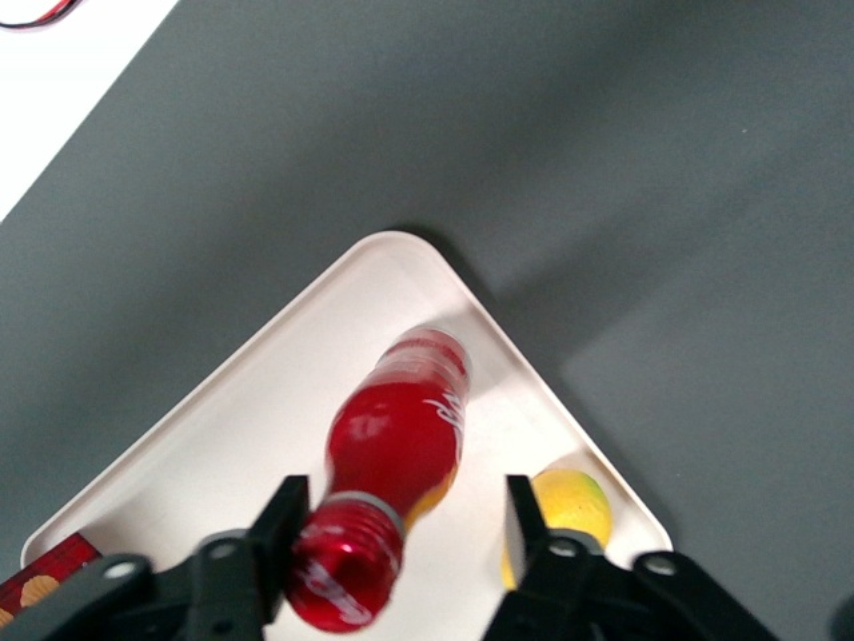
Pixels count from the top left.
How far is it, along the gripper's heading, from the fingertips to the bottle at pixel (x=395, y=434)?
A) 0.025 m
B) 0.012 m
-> B
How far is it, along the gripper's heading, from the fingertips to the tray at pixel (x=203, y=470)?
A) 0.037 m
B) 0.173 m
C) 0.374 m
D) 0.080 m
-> B
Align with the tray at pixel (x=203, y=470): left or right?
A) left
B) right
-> A
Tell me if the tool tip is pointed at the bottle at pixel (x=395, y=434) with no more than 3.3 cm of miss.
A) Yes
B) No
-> A
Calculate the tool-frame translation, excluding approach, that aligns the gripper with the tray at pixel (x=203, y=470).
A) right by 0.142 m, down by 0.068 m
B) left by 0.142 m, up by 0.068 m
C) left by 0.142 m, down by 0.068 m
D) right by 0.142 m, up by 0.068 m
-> C
